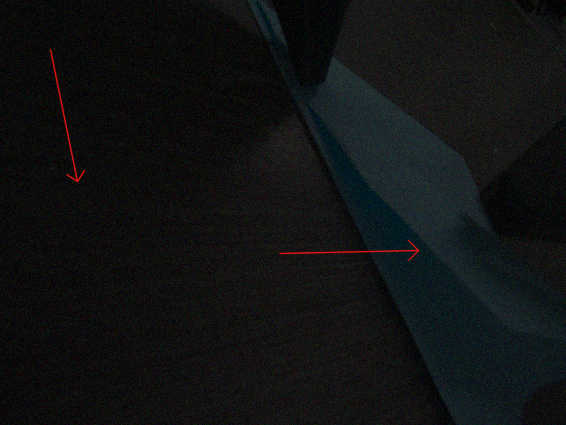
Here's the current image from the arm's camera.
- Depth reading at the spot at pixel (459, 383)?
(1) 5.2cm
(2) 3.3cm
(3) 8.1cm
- (3)
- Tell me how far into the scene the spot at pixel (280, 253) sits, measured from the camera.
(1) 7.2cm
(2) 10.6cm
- (1)
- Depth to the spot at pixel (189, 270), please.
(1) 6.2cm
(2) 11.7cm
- (1)
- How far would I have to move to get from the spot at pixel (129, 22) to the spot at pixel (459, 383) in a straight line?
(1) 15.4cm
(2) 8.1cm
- (1)
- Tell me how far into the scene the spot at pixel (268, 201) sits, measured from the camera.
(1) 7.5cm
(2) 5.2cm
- (1)
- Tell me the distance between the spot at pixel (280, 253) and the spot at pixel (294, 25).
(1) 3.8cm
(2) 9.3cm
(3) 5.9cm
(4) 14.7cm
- (3)
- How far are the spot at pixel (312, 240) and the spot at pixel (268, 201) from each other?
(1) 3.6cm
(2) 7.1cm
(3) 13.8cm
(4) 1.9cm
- (4)
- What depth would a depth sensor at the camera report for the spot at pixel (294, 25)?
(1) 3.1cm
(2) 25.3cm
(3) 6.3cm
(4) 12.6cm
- (3)
